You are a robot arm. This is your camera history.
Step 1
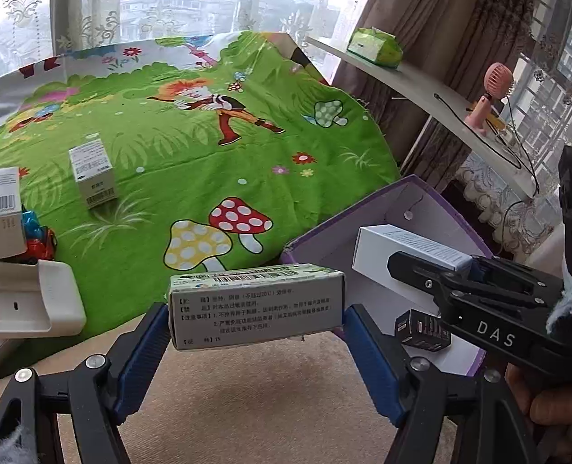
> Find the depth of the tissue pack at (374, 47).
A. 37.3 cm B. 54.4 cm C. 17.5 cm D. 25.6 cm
B. 54.4 cm
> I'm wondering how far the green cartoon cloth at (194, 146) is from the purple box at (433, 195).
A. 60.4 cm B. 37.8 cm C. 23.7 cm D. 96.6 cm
B. 37.8 cm
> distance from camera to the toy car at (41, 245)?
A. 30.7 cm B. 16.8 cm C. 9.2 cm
B. 16.8 cm
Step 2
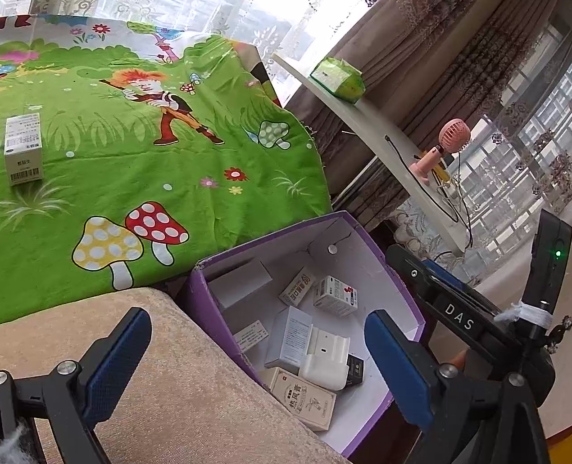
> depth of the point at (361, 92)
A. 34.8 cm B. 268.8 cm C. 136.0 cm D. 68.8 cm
D. 68.8 cm
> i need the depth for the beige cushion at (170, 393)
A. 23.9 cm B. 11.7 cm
B. 11.7 cm
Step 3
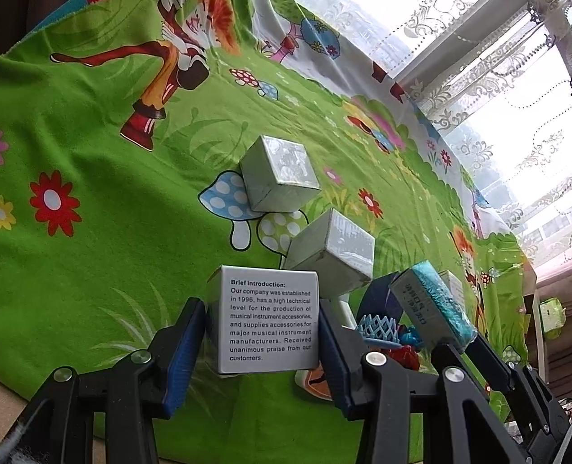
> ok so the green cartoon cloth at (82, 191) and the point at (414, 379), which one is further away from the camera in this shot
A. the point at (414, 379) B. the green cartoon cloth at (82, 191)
B. the green cartoon cloth at (82, 191)
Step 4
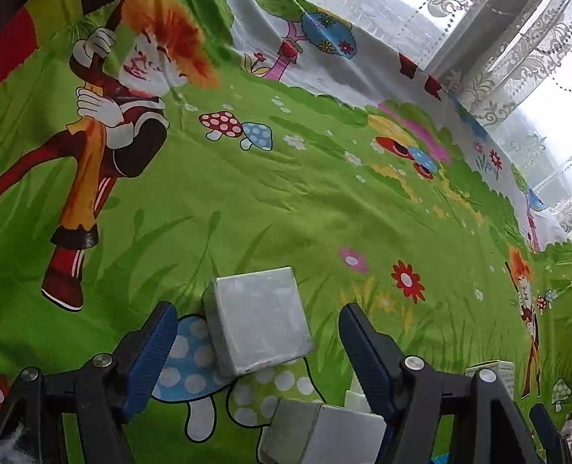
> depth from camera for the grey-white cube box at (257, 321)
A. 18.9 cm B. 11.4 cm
B. 11.4 cm
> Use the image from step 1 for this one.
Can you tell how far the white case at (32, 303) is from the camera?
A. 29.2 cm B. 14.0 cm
B. 14.0 cm
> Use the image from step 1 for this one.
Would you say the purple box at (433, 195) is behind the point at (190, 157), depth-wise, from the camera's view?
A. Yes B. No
A. Yes
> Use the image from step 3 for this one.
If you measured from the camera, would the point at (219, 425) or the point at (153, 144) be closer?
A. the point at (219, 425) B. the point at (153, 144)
A. the point at (219, 425)
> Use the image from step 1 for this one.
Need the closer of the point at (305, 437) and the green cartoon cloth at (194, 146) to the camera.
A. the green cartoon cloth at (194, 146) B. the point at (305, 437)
B. the point at (305, 437)
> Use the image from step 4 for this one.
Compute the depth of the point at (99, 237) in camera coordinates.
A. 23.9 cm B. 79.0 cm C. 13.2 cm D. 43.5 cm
C. 13.2 cm
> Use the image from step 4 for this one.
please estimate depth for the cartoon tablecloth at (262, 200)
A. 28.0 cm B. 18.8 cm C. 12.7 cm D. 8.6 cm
B. 18.8 cm
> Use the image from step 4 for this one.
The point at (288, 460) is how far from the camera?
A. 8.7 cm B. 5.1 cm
A. 8.7 cm
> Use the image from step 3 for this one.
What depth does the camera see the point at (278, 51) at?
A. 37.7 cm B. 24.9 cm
A. 37.7 cm
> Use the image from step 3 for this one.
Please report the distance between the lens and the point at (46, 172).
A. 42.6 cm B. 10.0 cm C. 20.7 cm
B. 10.0 cm
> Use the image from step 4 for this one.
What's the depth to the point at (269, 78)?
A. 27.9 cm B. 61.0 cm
A. 27.9 cm
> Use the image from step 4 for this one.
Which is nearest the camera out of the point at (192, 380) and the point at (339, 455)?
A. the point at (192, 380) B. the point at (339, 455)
B. the point at (339, 455)
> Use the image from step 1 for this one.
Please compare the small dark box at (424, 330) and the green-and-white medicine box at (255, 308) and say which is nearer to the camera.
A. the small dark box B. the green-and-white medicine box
B. the green-and-white medicine box
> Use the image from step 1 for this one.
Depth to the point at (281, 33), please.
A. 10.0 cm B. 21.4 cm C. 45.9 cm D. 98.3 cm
C. 45.9 cm
